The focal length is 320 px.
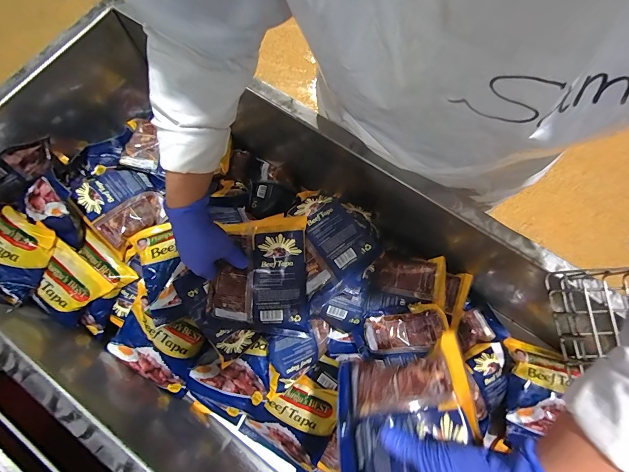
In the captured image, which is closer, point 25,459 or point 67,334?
point 67,334

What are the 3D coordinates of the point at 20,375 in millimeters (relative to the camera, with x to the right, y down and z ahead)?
(-346, 164, 374)

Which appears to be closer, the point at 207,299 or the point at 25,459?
the point at 207,299

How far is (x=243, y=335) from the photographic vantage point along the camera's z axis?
495mm

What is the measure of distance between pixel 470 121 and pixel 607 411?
8.43 inches

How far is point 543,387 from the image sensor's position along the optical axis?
543mm

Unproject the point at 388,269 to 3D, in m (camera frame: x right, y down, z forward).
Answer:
(0.123, 0.055, 0.528)

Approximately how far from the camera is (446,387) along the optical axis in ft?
1.021

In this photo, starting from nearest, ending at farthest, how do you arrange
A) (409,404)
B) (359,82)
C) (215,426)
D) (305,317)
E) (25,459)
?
1. (359,82)
2. (409,404)
3. (305,317)
4. (215,426)
5. (25,459)

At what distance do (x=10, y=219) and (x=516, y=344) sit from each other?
34.50 inches

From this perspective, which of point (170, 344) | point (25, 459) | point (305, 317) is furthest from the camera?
point (25, 459)

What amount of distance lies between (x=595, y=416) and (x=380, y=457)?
18.1 centimetres

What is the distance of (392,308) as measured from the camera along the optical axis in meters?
0.519

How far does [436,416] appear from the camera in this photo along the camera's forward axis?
0.306 metres

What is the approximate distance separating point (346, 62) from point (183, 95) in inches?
7.11

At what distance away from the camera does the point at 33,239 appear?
47.7cm

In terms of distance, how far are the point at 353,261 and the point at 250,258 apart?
0.148m

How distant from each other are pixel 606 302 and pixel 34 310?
807 mm

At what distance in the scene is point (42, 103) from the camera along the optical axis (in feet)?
1.939

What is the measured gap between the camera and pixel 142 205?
54.4 cm

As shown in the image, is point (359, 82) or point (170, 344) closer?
point (359, 82)

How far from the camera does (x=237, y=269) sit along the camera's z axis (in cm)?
44.9

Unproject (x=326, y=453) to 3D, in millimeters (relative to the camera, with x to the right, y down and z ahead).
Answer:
(20, 348, 510)
